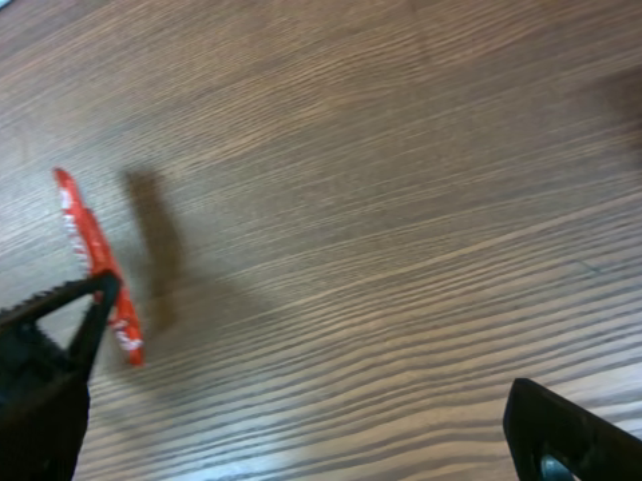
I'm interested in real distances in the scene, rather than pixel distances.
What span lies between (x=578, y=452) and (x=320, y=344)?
0.255 meters

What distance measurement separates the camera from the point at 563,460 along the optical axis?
0.079 meters

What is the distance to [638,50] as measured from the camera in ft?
0.943

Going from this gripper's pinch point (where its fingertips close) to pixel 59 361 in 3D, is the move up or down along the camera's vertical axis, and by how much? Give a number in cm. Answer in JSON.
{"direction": "down", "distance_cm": 4.1}

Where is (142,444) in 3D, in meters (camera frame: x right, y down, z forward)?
(-0.146, 0.167, 0.345)

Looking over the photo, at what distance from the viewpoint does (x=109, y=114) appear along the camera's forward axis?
340 millimetres

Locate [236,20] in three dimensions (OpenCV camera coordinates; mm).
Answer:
(-65, -167, 324)

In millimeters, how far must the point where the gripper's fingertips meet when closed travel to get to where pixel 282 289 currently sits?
231

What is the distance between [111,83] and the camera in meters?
0.339

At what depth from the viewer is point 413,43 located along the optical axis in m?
0.306

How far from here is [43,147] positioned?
34.9cm

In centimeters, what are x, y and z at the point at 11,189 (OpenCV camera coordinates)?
(-26.6, -4.4, 35.5)

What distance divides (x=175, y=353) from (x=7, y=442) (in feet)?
0.935

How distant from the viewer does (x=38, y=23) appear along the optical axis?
34.7cm

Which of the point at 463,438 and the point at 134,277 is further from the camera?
the point at 134,277

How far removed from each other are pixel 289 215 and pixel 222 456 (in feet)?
0.642

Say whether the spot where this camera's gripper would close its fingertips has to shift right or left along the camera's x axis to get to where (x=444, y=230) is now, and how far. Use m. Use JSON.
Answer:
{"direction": "right", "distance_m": 0.091}

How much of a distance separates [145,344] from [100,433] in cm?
8.8

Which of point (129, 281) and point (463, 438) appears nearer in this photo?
point (463, 438)

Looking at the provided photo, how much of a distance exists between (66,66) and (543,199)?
0.381 meters

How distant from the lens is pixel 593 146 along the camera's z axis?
29.3cm

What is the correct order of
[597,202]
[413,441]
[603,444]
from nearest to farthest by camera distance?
[603,444] < [597,202] < [413,441]

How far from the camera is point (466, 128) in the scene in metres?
0.303

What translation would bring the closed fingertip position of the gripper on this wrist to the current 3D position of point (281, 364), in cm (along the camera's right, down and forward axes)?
(-2.5, 5.9, 23.2)

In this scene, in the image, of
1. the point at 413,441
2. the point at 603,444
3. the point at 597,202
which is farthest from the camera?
the point at 413,441

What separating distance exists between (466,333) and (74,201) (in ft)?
0.943

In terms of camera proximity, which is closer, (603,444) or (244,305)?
(603,444)
